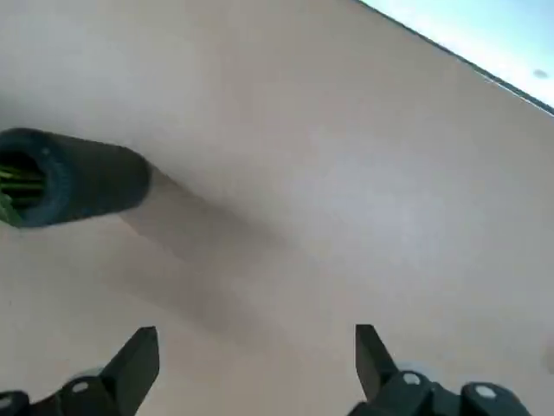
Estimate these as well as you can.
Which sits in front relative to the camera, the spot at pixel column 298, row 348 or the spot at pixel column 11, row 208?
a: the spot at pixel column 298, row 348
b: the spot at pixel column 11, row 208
b: the spot at pixel column 11, row 208
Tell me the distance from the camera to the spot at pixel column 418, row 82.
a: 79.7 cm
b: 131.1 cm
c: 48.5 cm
c: 48.5 cm
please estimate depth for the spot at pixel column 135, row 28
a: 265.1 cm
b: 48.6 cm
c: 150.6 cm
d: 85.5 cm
b: 48.6 cm
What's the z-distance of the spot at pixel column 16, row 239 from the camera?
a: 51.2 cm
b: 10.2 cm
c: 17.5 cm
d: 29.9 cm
a: 51.2 cm
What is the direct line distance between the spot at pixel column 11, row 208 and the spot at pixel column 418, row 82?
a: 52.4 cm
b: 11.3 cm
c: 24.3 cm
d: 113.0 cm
a: 52.4 cm
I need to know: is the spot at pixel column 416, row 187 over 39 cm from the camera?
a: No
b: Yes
b: Yes
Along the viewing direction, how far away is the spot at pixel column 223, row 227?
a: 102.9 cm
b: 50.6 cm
b: 50.6 cm
